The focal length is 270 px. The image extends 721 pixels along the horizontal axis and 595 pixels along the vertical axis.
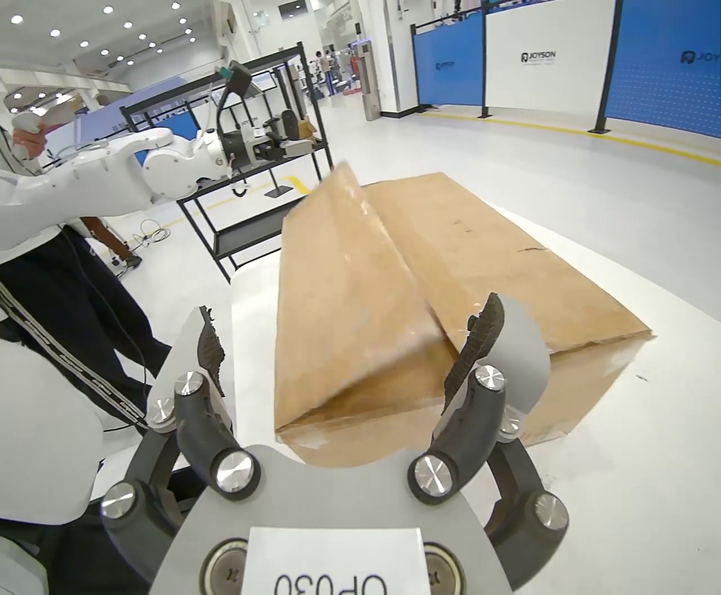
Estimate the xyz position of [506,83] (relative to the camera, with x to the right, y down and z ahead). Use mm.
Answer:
(1826, -2348, 2863)

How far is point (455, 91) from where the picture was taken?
3569 millimetres

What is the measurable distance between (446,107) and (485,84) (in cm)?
111.5

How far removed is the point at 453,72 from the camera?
3.446 metres

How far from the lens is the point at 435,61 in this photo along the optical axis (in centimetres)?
362.6

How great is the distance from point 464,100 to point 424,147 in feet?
4.377

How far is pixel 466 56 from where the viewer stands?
3144mm

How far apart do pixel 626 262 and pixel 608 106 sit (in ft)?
6.416

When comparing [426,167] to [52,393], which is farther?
[426,167]

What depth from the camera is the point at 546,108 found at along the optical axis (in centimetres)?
258.9

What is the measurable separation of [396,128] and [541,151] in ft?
7.311

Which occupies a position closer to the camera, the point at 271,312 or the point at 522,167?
the point at 271,312

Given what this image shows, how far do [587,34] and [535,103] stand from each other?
0.756 meters

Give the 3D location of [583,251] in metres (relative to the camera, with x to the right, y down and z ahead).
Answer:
(0.381, -0.061, 0.407)

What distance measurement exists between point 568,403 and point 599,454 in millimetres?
92

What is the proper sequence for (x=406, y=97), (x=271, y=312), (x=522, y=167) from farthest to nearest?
(x=406, y=97) > (x=522, y=167) > (x=271, y=312)

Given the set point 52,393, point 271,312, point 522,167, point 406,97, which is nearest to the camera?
point 52,393

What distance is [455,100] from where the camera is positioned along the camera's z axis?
3627mm

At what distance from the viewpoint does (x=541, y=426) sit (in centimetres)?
22.5

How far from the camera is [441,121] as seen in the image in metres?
3.543

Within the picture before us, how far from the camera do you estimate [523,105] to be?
9.206 feet

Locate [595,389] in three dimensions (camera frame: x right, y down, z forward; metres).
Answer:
(0.194, 0.078, 0.194)
